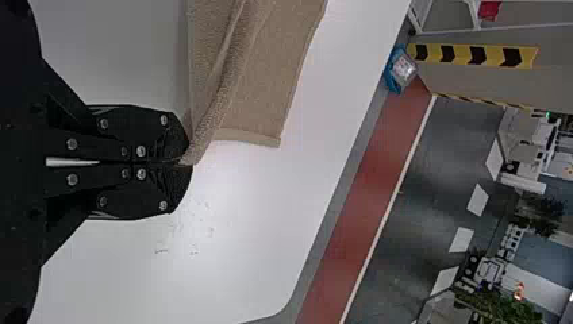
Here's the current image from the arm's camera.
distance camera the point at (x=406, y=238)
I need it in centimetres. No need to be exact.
362 centimetres, roughly.
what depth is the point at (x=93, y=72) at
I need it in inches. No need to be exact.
About 10 inches.
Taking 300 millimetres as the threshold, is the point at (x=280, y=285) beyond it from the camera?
yes
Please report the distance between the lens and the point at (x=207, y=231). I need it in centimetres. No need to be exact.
I'd say 40 centimetres.
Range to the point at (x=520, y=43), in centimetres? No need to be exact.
Around 176 centimetres.
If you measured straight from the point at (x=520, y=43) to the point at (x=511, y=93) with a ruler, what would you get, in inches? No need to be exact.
Somewhere around 21 inches.
